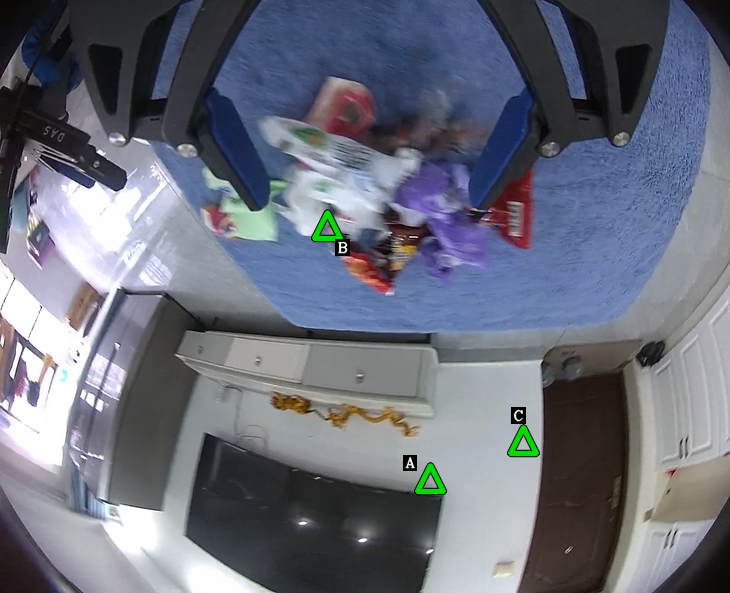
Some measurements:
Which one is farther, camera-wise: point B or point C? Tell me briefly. It would be point C.
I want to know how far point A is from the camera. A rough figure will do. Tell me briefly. The camera is 112 cm from point A.
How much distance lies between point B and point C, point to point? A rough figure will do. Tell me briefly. 143 cm or so.
